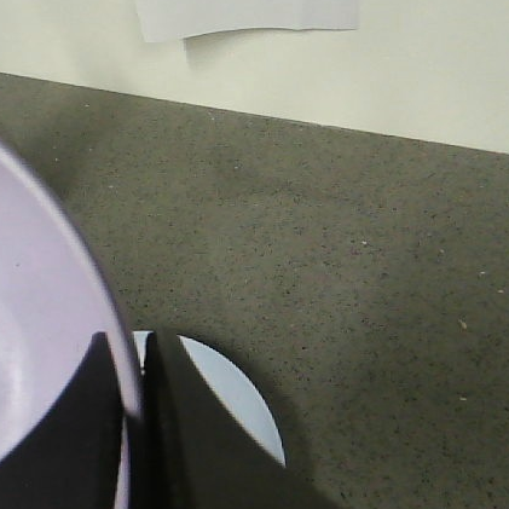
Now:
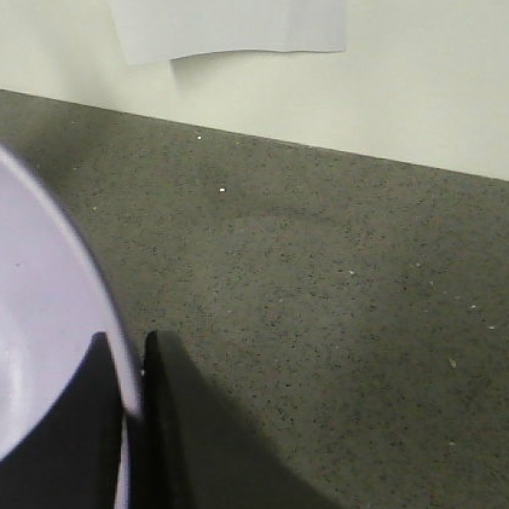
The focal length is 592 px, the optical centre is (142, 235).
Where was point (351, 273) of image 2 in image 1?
[363, 244]
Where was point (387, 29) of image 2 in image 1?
[399, 6]
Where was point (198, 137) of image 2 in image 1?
[212, 118]
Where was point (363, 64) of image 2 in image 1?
[375, 41]
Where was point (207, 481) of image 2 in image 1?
on the gripper
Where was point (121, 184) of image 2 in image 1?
[136, 163]
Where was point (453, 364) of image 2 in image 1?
[464, 326]
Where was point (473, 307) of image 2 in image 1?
[482, 273]
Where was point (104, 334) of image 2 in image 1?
on the gripper
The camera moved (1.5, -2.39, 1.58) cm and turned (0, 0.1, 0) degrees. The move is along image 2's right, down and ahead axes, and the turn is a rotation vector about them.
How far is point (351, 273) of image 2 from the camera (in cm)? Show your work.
In image 1: (363, 244)
Lens distortion: small
Corrected for the turn = (363, 244) rotated by (0, -0.1, 0) degrees = (362, 244)
Parallax in y = 244 − 273 = -29 px
Pixels from centre = 244 − 235 = 9 px
Depth = (focal length × move down − pixels from centre × move ahead) / parallax = (592 × (-2.39) − 9 × 1.58) / (-29) = (-1414.88 − 14.22) / (-29) = -1429.1 / (-29) = 49.3 cm
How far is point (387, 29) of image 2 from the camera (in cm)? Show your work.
In image 1: (399, 6)
Lens distortion: small
Corrected for the turn = (399, 6) rotated by (0, -0.1, 0) degrees = (398, 6)
Parallax in y = 6 − 29 = -23 px
Pixels from centre = 6 − 235 = -229 px
Depth = (focal length × move down − pixels from centre × move ahead) / parallax = (592 × (-2.39) − (-229) × 1.58) / (-23) = (-1414.88 − (-361.82)) / (-23) = -1053.06 / (-23) = 45.8 cm
